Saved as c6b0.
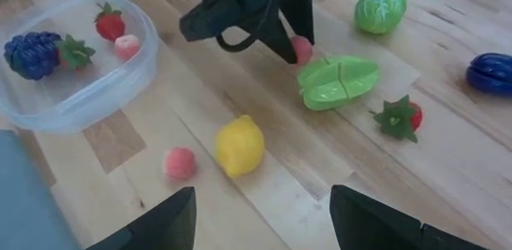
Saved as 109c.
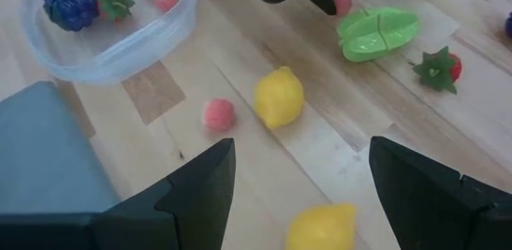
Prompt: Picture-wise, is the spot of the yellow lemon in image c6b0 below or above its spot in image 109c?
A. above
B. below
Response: B. below

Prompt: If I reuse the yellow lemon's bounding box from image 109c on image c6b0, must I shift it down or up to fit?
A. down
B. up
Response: A. down

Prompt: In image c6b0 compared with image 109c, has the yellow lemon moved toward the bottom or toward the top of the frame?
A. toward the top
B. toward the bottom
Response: B. toward the bottom

